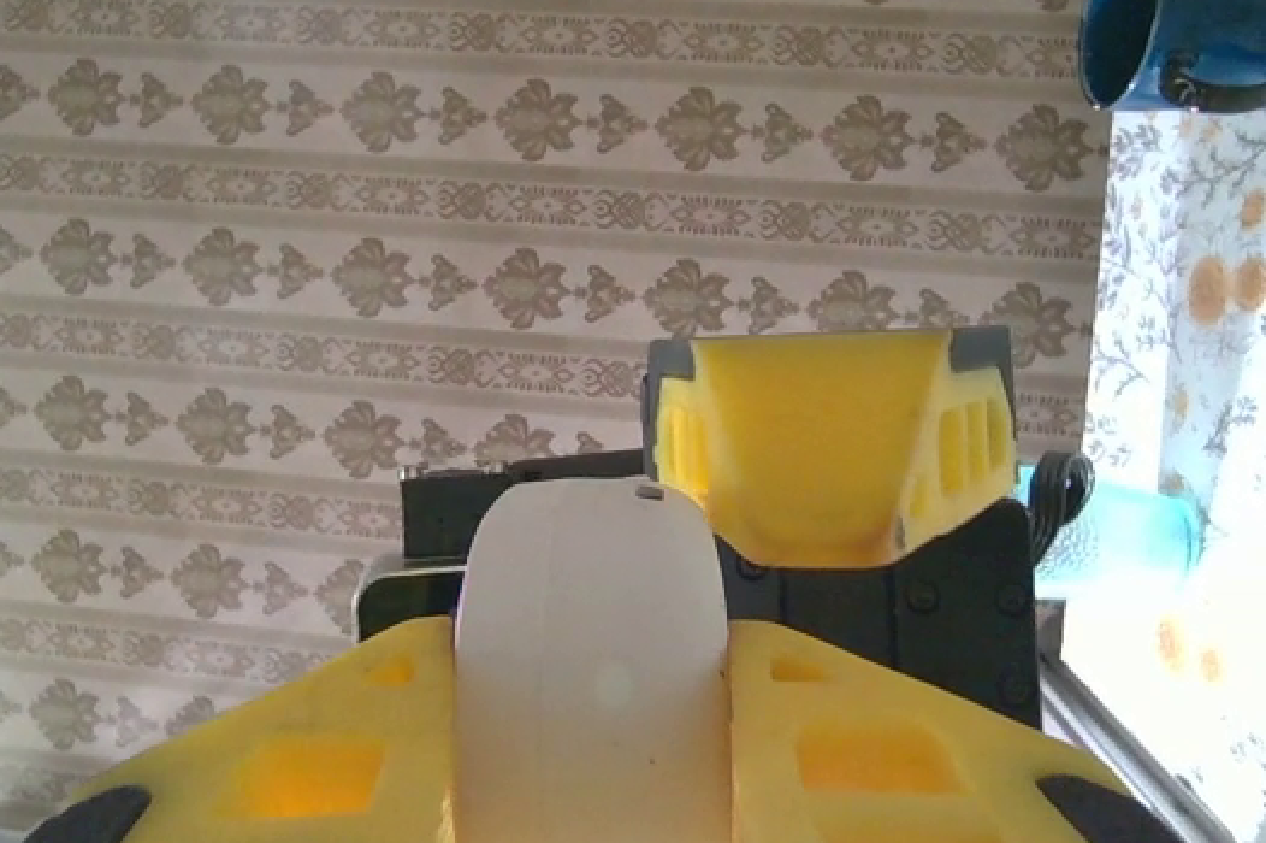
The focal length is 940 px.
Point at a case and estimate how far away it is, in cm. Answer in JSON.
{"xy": [593, 690], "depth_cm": 8.1}
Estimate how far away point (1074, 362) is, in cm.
74.6
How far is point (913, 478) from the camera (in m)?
0.113
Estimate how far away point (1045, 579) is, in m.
0.514
